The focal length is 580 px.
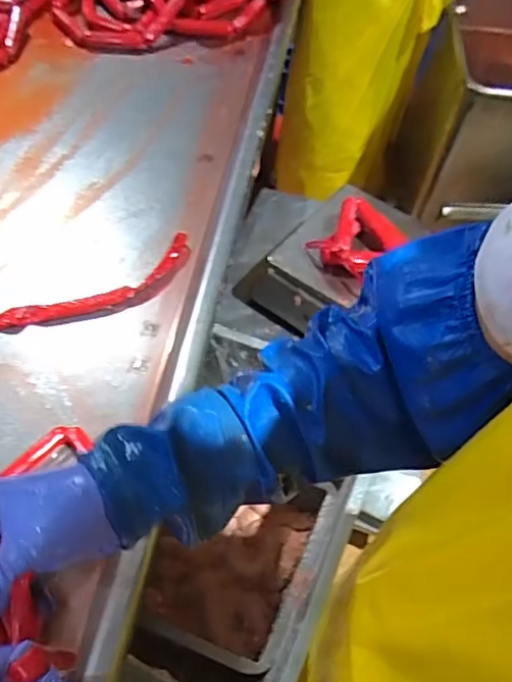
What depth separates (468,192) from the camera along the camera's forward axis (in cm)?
164.1

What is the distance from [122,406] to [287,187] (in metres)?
1.208

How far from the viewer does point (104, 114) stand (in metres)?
1.084

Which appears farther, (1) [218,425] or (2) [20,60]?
(2) [20,60]

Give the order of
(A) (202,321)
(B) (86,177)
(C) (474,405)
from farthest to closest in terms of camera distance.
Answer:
(B) (86,177), (A) (202,321), (C) (474,405)

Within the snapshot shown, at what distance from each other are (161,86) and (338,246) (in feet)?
1.542

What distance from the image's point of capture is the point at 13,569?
30.8 cm

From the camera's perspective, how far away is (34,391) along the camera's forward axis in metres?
0.725

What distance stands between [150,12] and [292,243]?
548 mm

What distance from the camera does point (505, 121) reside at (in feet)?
4.820

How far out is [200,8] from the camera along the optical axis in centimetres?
125.5

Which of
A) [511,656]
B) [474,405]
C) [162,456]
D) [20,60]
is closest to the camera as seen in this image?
[511,656]

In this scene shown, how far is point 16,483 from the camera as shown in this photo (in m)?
0.349

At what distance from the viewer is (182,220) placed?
3.034 ft

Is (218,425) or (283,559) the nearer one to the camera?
(218,425)

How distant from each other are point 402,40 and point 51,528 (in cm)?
161.4

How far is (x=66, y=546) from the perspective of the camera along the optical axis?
31.8cm

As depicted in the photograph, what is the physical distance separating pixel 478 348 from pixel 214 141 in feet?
2.548

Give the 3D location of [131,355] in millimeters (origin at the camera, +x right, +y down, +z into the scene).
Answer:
(-172, 28, 780)

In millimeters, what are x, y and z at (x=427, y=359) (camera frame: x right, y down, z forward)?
(104, 18, 382)

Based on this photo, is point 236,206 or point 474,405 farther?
point 236,206

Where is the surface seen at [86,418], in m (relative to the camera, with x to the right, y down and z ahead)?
(-0.213, 0.102, 0.695)

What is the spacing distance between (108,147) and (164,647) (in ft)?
2.622
